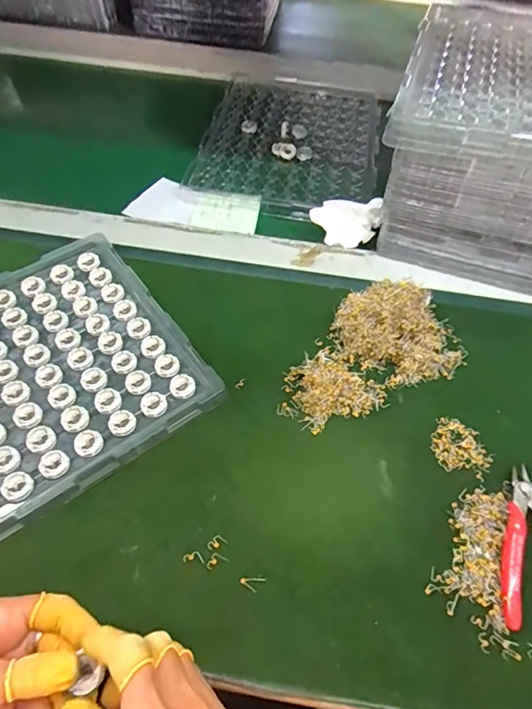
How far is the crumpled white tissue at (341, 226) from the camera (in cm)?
56.0
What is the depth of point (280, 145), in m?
0.692
